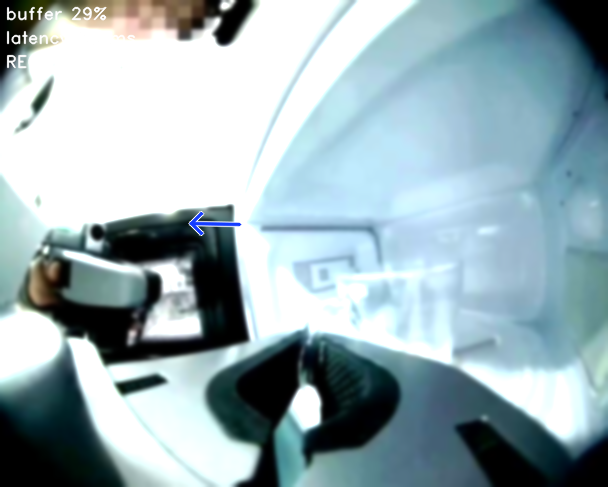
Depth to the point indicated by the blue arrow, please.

Its depth is about 0.18 m.

